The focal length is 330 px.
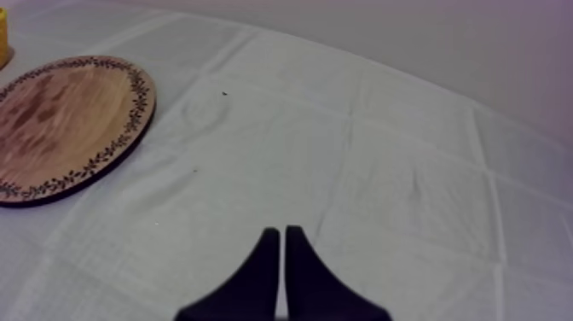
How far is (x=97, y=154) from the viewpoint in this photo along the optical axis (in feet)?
0.994

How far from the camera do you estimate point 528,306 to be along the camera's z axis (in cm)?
28.9

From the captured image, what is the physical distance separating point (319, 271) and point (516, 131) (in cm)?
63.8

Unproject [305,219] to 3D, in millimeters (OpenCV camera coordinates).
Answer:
(9, 56, 317)

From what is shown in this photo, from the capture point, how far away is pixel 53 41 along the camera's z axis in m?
0.443

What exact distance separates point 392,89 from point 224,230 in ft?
1.232

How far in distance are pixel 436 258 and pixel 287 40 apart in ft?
1.430

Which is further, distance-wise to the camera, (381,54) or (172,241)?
(381,54)

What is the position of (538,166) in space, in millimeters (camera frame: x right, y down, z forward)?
(439, 9, 484)

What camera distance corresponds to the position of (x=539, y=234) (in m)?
0.370

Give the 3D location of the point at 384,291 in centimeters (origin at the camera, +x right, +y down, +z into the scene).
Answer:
(8.1, 11.8, 27.9)

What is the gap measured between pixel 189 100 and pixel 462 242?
0.373m

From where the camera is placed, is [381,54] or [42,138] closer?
[42,138]

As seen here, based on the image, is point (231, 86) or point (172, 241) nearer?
point (172, 241)

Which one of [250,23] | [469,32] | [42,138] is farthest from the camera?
[250,23]

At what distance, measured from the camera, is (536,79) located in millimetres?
523

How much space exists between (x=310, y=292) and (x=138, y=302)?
8.34 inches

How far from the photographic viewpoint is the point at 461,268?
0.312m

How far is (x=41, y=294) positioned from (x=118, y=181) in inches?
5.38

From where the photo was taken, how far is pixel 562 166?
0.507 meters

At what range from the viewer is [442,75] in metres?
0.571

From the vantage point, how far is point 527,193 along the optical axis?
423 millimetres

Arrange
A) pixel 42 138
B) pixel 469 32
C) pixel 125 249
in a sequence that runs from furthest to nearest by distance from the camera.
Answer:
pixel 469 32, pixel 42 138, pixel 125 249
